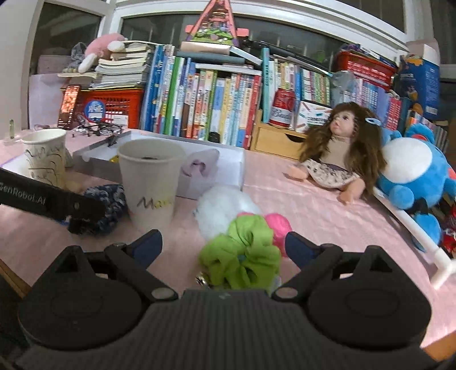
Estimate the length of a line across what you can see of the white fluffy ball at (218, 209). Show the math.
Actual span: about 7.1 cm
Edges: (196, 221), (247, 194)
Apparent span = sqrt((247 - 196)^2 + (221 - 194)^2) = 58 px
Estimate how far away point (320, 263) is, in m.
0.072
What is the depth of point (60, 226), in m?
0.191
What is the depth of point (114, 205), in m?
0.213
